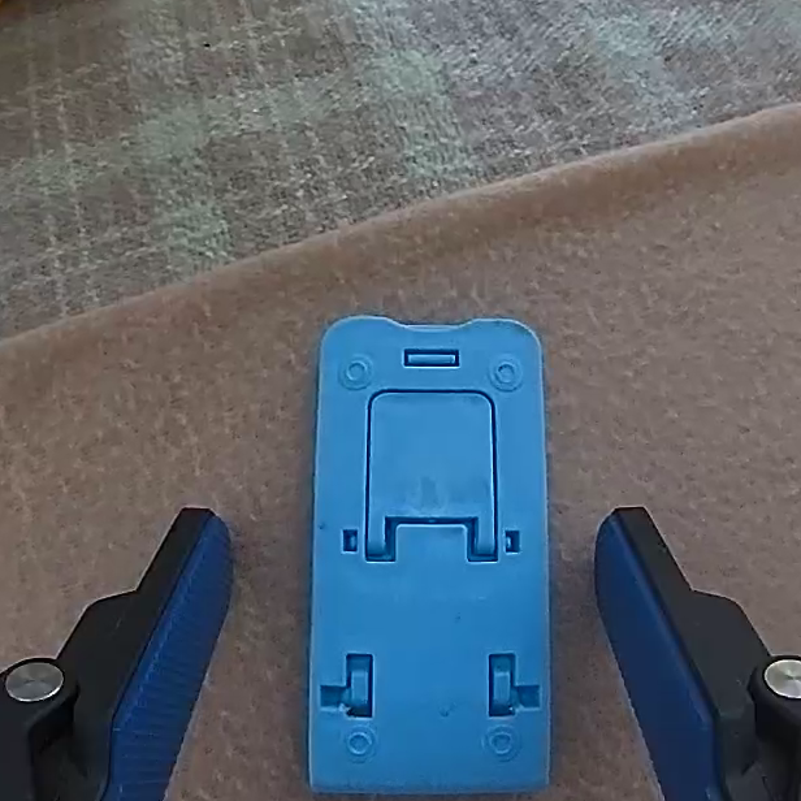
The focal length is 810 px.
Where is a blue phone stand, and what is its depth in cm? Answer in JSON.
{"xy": [429, 559], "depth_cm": 11.8}
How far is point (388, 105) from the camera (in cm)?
15.2
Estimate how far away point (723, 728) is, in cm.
7.0
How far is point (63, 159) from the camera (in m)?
0.148
